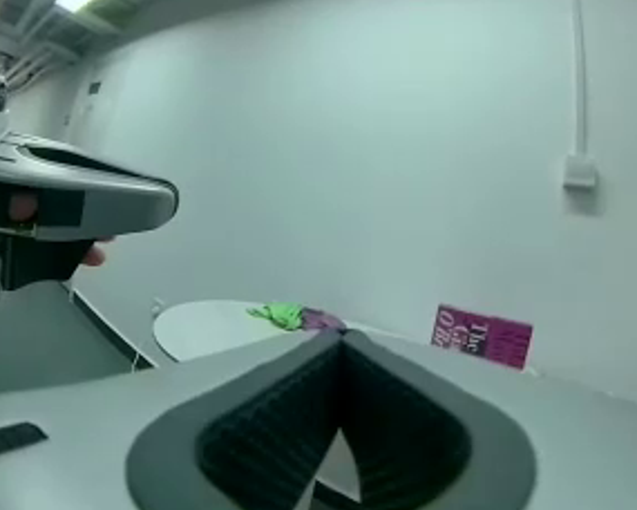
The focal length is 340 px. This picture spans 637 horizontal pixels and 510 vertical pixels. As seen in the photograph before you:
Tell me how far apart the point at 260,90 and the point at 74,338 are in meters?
1.91

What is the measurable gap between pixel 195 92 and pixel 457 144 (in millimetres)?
1439

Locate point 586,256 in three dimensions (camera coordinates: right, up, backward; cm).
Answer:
(72.8, -3.7, -78.4)

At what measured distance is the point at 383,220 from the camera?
110.4 centimetres

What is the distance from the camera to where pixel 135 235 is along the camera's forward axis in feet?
6.30

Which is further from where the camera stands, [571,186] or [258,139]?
[258,139]

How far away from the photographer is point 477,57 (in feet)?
2.98

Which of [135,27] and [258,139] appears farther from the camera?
[135,27]

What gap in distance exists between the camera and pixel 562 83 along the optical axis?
0.78 metres

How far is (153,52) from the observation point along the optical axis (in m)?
2.00

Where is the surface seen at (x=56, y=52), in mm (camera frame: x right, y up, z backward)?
(-2952, 2036, -2777)

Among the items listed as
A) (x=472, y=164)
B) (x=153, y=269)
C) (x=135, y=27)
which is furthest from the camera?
(x=135, y=27)

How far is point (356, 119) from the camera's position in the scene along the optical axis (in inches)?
45.34

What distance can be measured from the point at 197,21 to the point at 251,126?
103.0 cm

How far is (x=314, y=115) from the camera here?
1.25 meters

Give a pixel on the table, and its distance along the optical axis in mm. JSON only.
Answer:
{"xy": [211, 323], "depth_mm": 892}

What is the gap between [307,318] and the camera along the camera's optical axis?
1033mm

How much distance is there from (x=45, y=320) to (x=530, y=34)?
302.4cm
